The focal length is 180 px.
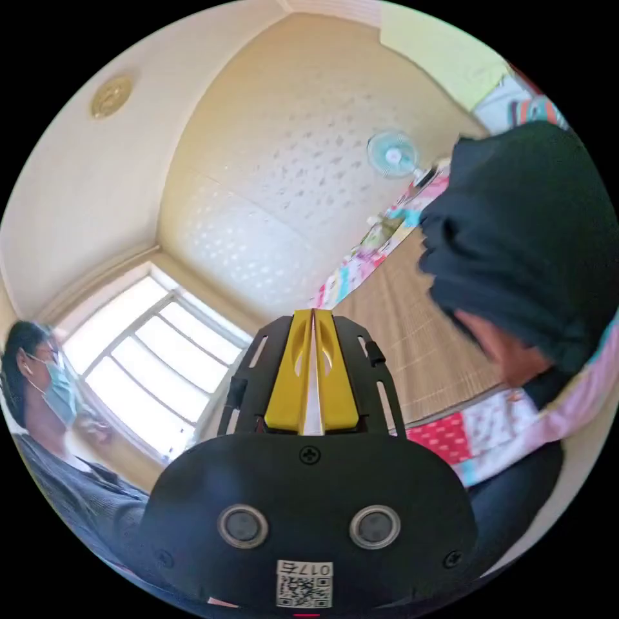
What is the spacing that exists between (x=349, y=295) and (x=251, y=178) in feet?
5.342

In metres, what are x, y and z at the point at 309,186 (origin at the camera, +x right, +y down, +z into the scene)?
(-0.001, -1.252, 1.475)

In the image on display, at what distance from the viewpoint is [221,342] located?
95.81 inches

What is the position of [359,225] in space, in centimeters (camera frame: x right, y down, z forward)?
(49.1, -88.9, 159.7)

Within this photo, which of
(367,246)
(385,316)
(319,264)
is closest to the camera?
(385,316)

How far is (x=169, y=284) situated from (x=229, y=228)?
1.355 m

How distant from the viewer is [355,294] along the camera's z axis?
3.612ft

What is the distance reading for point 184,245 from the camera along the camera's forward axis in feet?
7.315

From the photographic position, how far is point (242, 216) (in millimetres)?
1825

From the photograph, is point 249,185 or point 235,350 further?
point 235,350

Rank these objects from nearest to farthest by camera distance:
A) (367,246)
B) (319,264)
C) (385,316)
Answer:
(385,316) < (367,246) < (319,264)

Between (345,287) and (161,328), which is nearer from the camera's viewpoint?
(345,287)

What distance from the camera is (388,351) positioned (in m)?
0.547

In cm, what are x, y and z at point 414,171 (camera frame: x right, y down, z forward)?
(77.8, -106.5, 92.9)

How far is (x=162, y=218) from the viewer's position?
2.027 meters

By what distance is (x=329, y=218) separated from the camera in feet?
5.369

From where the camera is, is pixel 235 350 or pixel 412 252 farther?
pixel 235 350

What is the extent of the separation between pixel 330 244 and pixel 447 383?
5.729ft

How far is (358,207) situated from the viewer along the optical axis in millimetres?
1491

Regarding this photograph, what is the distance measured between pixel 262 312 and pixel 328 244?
1419 mm

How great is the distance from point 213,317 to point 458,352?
9.071ft

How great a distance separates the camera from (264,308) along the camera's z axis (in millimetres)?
2587

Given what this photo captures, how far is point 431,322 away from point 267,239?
1.923 metres
